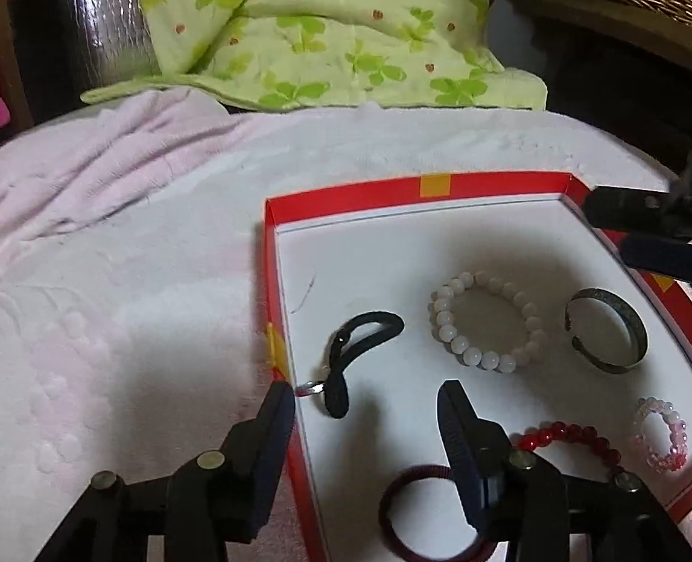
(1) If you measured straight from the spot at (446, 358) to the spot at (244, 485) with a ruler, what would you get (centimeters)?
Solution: 13.5 centimeters
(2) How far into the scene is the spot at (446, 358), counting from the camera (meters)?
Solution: 0.182 meters
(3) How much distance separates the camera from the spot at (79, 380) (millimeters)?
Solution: 181 millimeters
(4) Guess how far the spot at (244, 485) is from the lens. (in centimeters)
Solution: 6.9 centimeters
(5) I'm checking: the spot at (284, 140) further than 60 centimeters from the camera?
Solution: nope
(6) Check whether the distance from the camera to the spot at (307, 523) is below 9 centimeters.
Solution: nope
